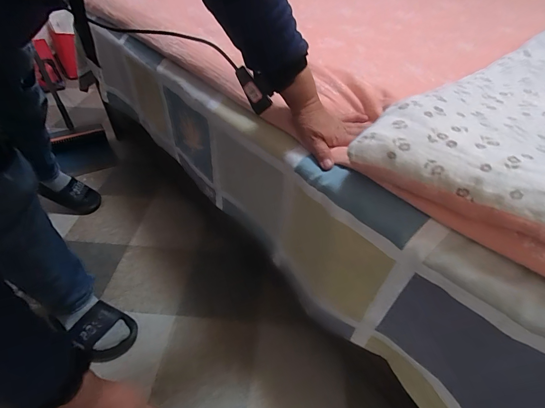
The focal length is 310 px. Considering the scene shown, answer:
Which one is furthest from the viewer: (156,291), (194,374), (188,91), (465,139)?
(156,291)

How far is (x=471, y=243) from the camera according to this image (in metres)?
0.321

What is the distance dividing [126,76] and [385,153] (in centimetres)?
78.8

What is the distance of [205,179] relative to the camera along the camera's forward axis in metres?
0.715

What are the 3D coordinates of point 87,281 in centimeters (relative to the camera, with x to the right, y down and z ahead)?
(-44.4, 18.5, 73.8)

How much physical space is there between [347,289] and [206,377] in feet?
1.445

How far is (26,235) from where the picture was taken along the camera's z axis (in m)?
0.492

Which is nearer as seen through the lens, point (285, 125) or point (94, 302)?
point (285, 125)

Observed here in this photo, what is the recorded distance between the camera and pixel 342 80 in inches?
20.61

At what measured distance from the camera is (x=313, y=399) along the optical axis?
656 mm

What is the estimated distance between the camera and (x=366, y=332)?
18.94 inches

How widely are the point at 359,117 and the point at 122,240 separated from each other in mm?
801

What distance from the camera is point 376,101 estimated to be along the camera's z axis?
0.481m

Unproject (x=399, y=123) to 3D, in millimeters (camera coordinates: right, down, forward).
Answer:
(145, -93, 352)

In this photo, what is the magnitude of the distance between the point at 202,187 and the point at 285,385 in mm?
492

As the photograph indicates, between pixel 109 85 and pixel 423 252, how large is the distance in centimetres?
98.7

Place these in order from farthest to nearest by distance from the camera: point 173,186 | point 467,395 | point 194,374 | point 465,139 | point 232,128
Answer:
point 173,186
point 194,374
point 232,128
point 467,395
point 465,139

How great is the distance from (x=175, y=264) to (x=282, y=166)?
1.885ft

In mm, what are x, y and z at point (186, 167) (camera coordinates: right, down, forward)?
(-219, -94, 783)

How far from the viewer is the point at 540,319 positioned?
0.909 ft

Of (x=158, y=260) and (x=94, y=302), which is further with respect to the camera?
(x=158, y=260)

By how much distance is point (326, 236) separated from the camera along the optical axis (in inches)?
18.86

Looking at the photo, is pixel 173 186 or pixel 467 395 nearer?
pixel 467 395
